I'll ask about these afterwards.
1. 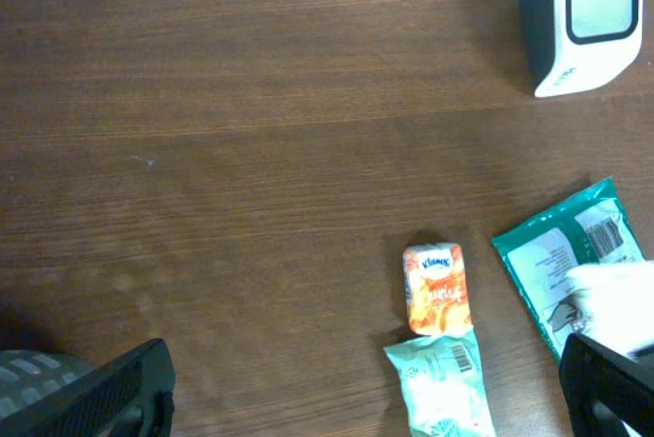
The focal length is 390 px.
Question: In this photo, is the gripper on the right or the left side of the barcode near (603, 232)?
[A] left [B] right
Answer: A

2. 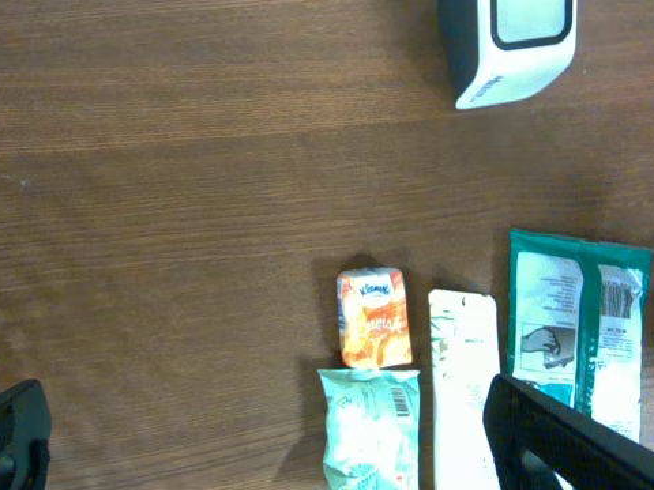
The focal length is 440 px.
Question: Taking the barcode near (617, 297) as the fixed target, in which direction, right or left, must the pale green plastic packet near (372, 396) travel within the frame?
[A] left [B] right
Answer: B

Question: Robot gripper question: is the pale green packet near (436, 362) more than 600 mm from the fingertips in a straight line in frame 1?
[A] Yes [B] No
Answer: B

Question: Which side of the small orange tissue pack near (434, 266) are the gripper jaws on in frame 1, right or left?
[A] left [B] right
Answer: A

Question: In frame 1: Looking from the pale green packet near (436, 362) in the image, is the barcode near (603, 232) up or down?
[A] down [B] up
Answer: B

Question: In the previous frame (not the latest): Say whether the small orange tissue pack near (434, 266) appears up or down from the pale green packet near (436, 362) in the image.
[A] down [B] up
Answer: B

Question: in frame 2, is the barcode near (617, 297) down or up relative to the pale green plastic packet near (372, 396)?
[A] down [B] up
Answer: B

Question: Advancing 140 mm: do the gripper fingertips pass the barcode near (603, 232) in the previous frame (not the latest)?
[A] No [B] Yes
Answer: A

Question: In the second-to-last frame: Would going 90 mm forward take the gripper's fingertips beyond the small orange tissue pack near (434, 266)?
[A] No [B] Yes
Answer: A

